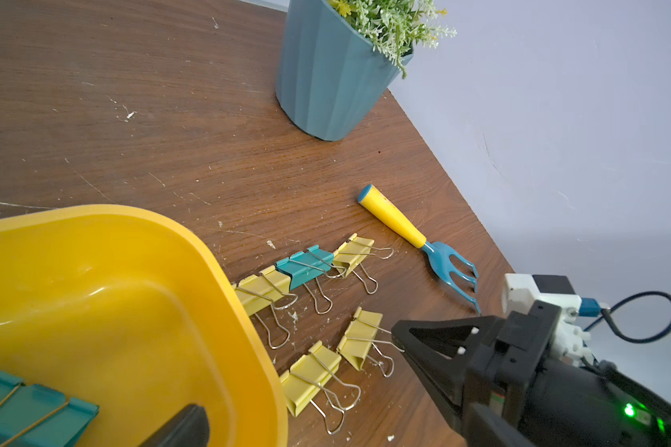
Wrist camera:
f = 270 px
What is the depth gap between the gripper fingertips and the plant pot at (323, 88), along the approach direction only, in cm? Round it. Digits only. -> 26
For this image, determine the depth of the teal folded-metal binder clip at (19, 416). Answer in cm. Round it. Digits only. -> 13
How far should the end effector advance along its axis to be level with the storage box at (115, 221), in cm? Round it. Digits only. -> 7
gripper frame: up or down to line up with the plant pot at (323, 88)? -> up
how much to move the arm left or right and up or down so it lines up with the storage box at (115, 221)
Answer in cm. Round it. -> 11 to the left, 4 up
